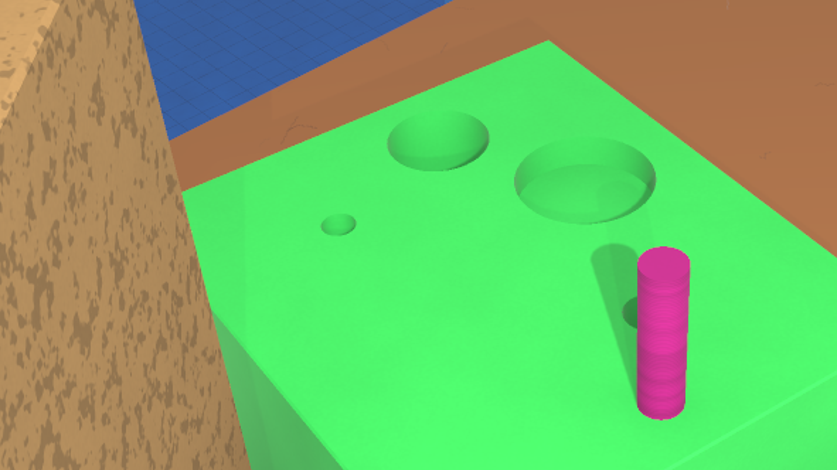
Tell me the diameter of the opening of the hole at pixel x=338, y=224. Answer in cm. 0.8 cm.
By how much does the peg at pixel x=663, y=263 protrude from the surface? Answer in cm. 3.5 cm.
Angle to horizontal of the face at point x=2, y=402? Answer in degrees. 90°.
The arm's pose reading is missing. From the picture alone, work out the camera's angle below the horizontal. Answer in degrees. 39°.
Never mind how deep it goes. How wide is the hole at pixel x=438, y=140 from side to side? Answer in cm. 2.4 cm.
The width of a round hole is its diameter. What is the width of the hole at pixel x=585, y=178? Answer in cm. 3.1 cm.
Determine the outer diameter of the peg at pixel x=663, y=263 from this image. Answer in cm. 0.9 cm.
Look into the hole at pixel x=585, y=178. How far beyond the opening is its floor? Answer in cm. 0.8 cm.
